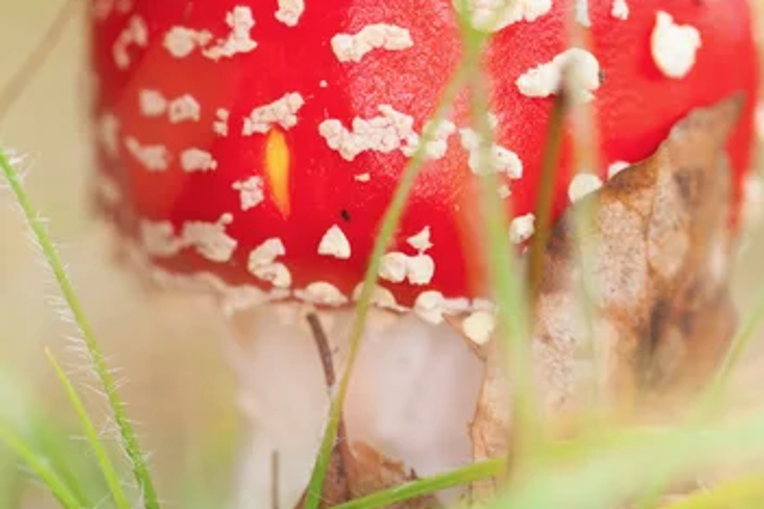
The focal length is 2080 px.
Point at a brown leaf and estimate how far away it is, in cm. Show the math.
Position in the image: (627, 290)
Edges: (484, 494), (741, 103)
Span in pixels = √((741 - 484)² + (494 - 103)²) = 468 px
Actual span ≈ 4.2 cm
Depth = focal length × actual span / span in pixels = 2080 × 4.2 / 468 = 18.7 cm
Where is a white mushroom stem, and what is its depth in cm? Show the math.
Position in the image: (377, 403)
Edges: (247, 423), (479, 366)
Span in pixels = √((479 - 247)² + (423 - 366)²) = 239 px
Actual span ≈ 2.5 cm
Depth = focal length × actual span / span in pixels = 2080 × 2.5 / 239 = 21.8 cm
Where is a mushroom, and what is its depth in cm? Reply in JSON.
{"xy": [364, 29], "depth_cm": 18.5}
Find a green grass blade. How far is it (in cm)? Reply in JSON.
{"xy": [107, 470], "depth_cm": 15.8}
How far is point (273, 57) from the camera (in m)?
0.187
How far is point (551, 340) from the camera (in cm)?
17.8
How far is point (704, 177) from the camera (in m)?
0.192
